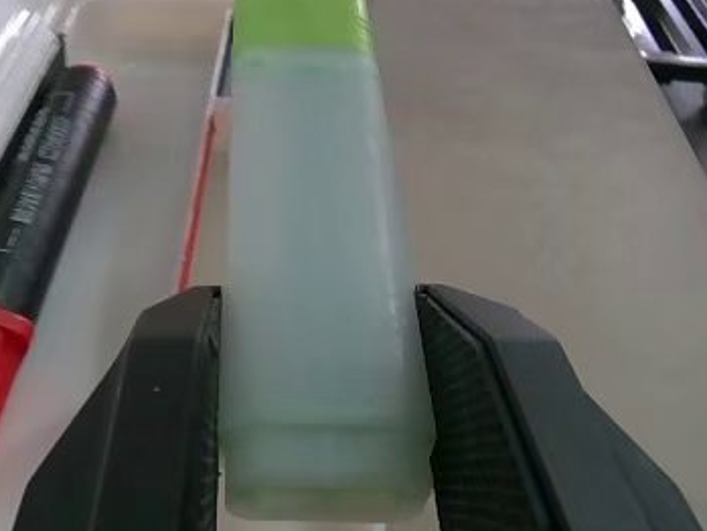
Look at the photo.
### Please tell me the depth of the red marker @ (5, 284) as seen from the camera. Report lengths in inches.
5.8

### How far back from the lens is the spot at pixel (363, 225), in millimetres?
103

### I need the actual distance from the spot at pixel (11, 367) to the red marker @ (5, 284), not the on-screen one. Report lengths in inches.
0.7

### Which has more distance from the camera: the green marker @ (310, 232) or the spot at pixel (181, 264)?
spot at pixel (181, 264)

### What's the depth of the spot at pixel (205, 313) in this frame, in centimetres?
8.6

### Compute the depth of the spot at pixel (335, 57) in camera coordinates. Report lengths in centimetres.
12.6

